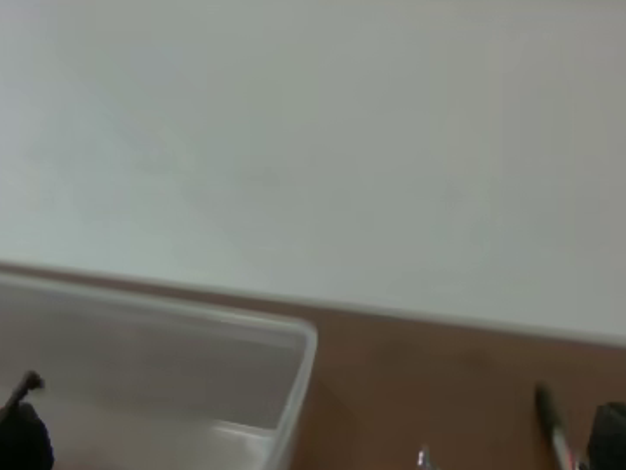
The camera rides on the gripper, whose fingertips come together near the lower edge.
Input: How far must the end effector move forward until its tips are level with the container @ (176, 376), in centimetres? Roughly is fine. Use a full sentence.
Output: Only counting the approach direction, the container is forward of the fingertip plane by 28 centimetres.
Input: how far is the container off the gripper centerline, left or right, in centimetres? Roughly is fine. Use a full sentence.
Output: The off-center distance of the container from the gripper centerline is 11 centimetres to the left.
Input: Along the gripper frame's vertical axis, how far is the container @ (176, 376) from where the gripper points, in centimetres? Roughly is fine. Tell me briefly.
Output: The gripper should go 20 centimetres down.
